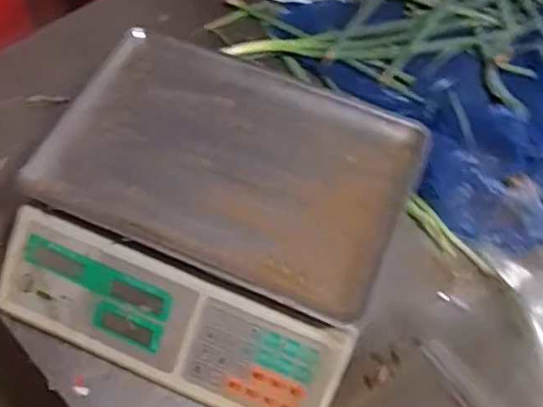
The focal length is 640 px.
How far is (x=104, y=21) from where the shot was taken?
0.877 meters

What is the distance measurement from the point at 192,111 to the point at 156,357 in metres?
0.247

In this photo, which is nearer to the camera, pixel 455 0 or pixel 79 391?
pixel 79 391

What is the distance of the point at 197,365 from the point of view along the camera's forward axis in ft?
1.892

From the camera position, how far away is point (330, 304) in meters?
0.540

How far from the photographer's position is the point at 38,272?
596mm

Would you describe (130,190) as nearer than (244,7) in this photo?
Yes

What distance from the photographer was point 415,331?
66.7 cm

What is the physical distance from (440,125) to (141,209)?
39.7cm

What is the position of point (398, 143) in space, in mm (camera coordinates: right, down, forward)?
(125, -59, 648)

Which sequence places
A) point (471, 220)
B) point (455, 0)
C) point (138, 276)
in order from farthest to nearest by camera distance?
point (455, 0)
point (471, 220)
point (138, 276)

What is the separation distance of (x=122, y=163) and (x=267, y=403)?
0.263 metres

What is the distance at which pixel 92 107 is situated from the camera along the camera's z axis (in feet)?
2.040

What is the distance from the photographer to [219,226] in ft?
1.923

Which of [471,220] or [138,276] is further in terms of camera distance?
[471,220]

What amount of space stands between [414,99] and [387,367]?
349mm

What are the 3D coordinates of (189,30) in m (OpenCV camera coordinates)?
(-0.119, -0.249, 0.918)

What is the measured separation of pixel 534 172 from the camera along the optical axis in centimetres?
78.6

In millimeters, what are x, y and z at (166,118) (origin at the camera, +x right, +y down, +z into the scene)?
(-106, -86, 639)

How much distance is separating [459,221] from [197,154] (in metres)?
0.311

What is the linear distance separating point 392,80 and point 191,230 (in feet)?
1.319

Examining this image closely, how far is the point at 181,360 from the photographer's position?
1.901ft

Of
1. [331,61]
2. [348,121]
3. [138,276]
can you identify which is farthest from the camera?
[331,61]
